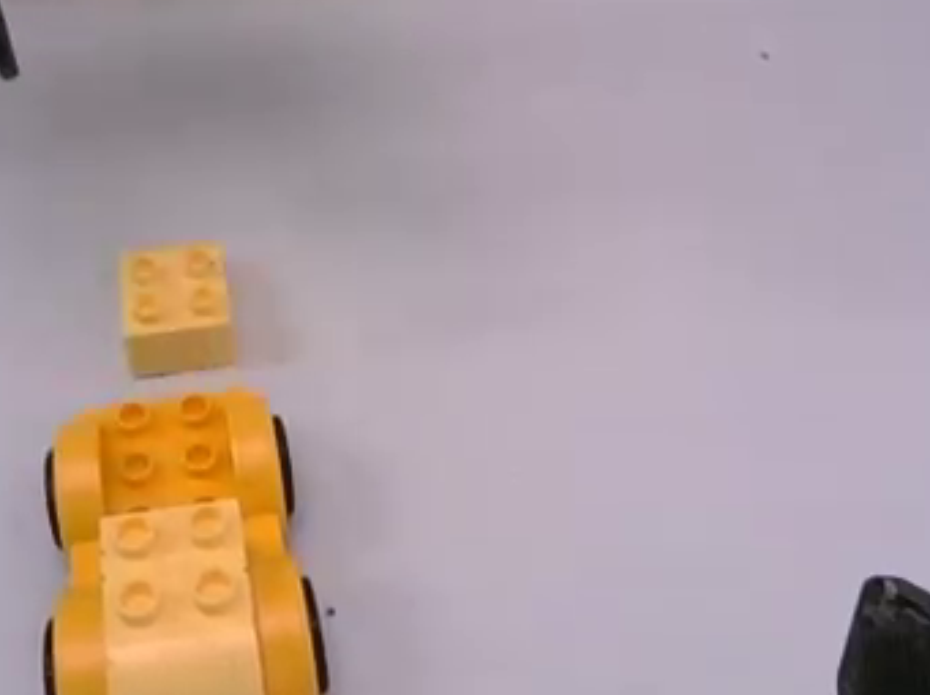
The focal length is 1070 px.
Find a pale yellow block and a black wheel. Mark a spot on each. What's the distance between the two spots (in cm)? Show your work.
Pale yellow block: at (178, 587), depth ~ 22.8 cm
Black wheel: at (309, 600), depth ~ 24.1 cm
Gap in the image plane ~ 2.9 cm
Depth gap = 24.1 - 22.8 = 1.3 cm
Distance = sqrt(gap in the image plane**2 + depth gap**2) = sqrt(2.9**2 + 1.3**2) = 3.2 cm
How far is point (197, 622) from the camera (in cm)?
22.3
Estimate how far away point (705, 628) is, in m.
0.26
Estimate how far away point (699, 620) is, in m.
0.26
